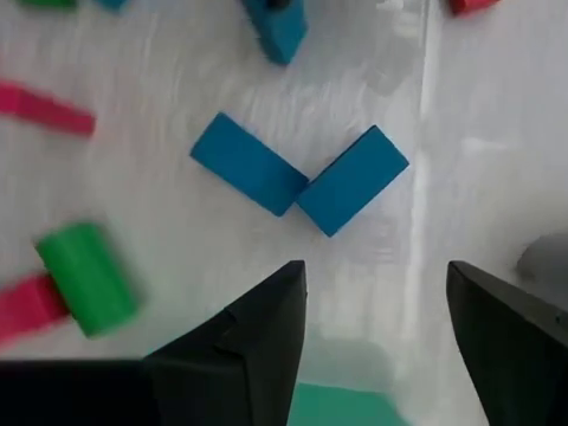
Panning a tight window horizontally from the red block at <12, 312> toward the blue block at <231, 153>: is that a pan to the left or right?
right
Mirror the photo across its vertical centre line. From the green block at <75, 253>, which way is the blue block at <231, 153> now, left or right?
left
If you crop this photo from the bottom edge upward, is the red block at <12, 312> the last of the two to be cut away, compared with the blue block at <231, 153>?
no
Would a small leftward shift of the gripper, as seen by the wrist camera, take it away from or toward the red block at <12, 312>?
toward
